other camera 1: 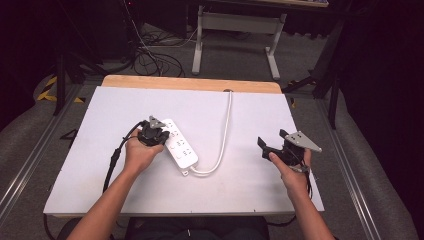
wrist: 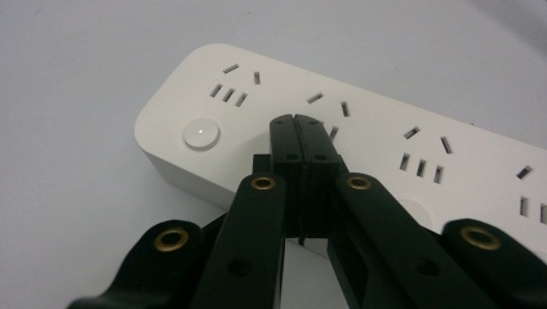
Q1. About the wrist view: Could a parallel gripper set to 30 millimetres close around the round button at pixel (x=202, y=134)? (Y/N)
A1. Y

